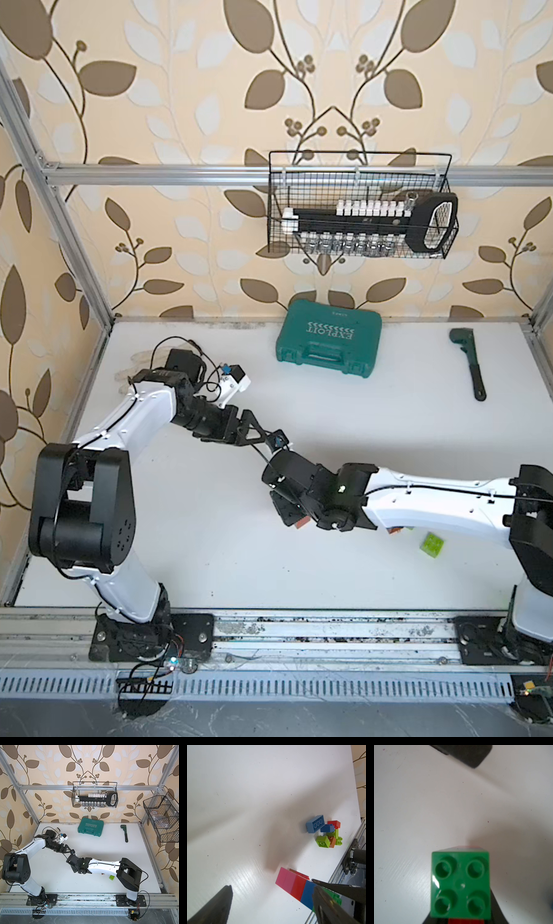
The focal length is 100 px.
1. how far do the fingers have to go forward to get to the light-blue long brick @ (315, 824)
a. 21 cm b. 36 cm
a. 21 cm
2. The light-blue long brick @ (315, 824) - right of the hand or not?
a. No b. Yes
b. Yes
